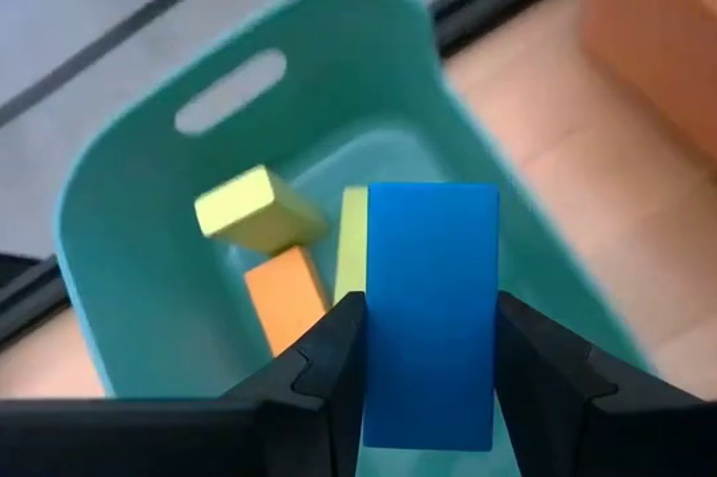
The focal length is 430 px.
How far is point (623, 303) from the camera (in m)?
0.177
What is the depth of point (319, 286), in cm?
19.1
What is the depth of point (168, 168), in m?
0.166
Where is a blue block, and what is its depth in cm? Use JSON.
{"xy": [431, 312], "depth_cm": 9.6}
